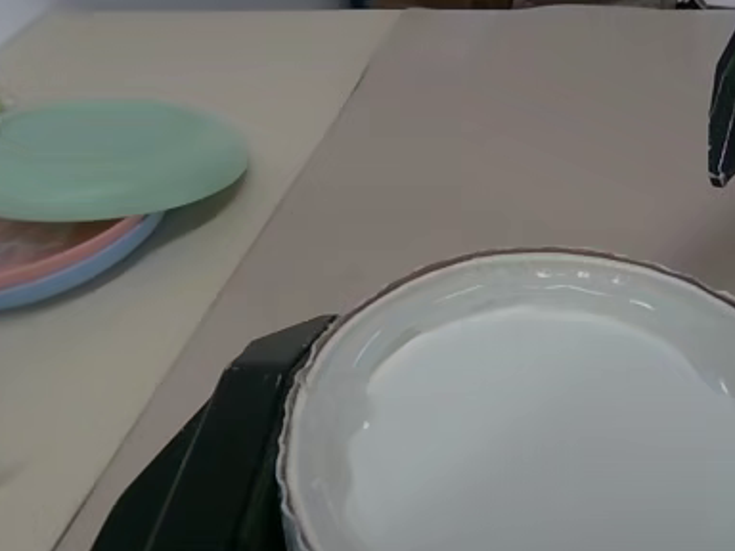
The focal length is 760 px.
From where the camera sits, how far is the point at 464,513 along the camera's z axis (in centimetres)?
6.1

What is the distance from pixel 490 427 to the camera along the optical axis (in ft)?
0.217

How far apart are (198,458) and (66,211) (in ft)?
1.431

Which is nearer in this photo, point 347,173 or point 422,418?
point 422,418

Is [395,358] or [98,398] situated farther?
[98,398]

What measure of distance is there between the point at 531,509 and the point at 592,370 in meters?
0.016

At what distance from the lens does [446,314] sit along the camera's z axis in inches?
2.94

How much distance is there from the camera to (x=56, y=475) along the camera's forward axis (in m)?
0.365

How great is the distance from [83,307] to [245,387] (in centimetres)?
41.9

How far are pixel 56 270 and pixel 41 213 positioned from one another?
0.122ft

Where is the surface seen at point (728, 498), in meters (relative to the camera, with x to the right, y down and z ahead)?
(0.030, 0.018, 0.059)

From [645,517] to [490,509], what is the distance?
0.013 metres

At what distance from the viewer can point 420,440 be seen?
66 mm

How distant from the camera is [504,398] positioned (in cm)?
6.8

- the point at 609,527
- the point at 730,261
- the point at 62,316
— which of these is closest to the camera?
the point at 609,527

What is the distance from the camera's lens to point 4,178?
483 millimetres

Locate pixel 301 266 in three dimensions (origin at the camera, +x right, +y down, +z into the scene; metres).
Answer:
(-0.038, -0.005, 0.459)

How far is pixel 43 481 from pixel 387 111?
365 mm

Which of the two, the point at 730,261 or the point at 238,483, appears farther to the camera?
the point at 730,261

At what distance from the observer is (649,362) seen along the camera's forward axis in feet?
0.227

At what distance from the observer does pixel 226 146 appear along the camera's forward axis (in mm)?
558

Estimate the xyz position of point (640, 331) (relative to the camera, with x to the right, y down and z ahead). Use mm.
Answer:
(27, 5, 71)

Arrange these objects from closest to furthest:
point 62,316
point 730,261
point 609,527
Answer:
point 609,527
point 730,261
point 62,316
